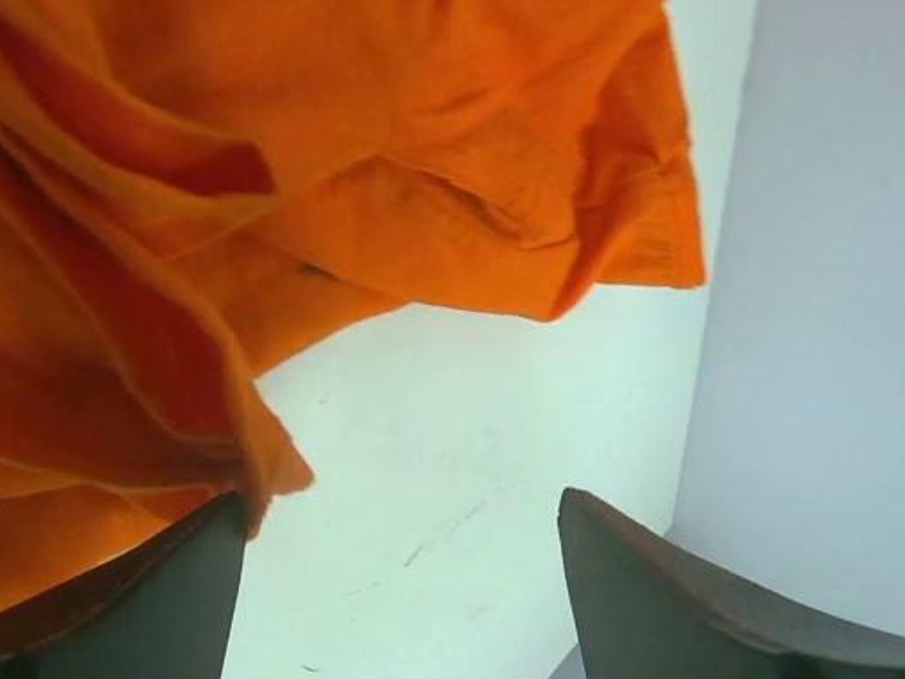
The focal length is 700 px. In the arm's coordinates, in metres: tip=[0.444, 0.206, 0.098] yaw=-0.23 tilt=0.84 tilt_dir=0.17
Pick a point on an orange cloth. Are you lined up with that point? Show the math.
Orange cloth: pixel (66, 259)
Where the gripper would land if lowered straight down: (195, 377)
Error right in the picture ≈ -0.041 m
Error up in the picture ≈ 0.058 m
Picture right, in the arm's axes = (cos(yaw), sin(yaw)) = (cos(-0.23), sin(-0.23)) = (0.974, -0.228)
Picture up, in the arm's axes = (-sin(yaw), cos(yaw)) = (0.228, 0.974)
Move = error right * picture right + error up * picture up = -0.041 * (0.974, -0.228) + 0.058 * (0.228, 0.974) = (-0.027, 0.066) m
New position = tip + move = (0.444, 0.206) + (-0.027, 0.066) = (0.417, 0.272) m
Distance to move = sqrt((-0.027)^2 + 0.066^2) = 0.071 m
Lined up (within 0.02 m)? 0.071 >= 0.02, so no
